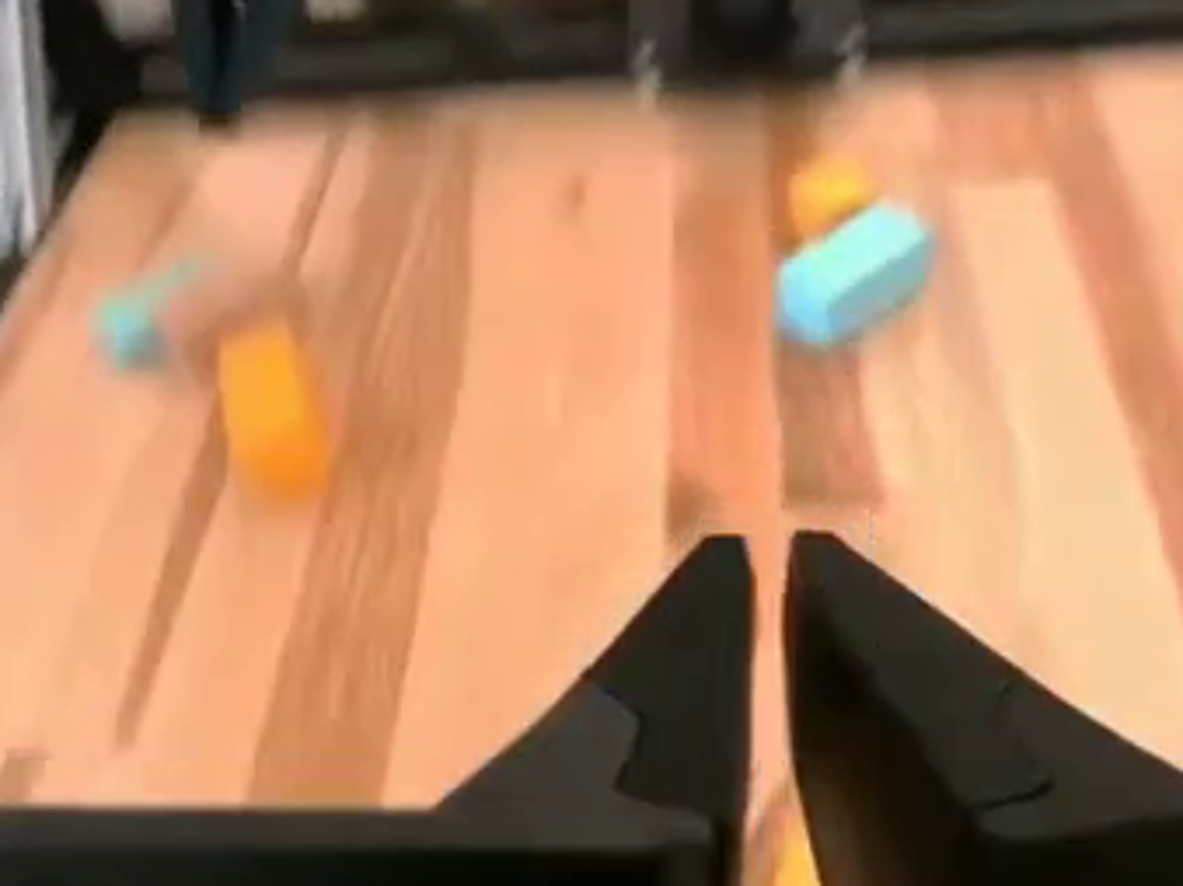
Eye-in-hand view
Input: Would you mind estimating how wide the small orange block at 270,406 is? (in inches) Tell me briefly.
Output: The small orange block at 270,406 is roughly 1.4 in across.
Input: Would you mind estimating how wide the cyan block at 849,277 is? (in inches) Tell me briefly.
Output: The cyan block at 849,277 is roughly 1.6 in across.
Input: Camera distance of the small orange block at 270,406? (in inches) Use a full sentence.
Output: Relative to the camera, the small orange block at 270,406 sits at a depth of 17.3 in.
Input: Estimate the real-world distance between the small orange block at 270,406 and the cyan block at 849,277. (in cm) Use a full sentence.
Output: From the small orange block at 270,406 to the cyan block at 849,277 it is 23.6 cm.
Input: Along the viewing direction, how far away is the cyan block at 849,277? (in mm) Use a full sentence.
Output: The estimated depth of the cyan block at 849,277 from the camera is 460 mm.
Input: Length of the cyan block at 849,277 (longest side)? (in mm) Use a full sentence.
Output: The maximum extent of the cyan block at 849,277 is roughly 73 mm.
